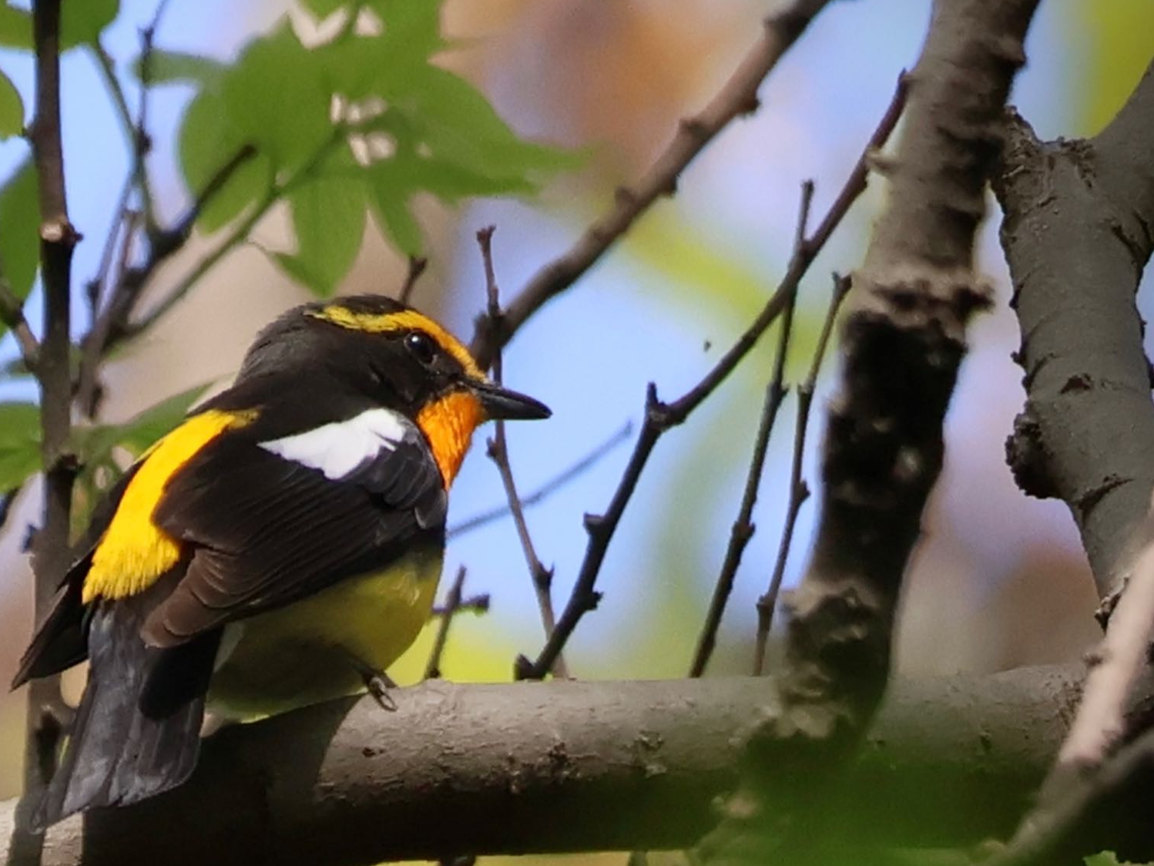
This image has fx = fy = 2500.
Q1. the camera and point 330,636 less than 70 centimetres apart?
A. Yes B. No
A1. A

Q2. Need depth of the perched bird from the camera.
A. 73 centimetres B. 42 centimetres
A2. B

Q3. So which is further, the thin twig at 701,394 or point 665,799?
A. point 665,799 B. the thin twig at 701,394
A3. B

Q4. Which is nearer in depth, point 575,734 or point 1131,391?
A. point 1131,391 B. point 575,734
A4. B

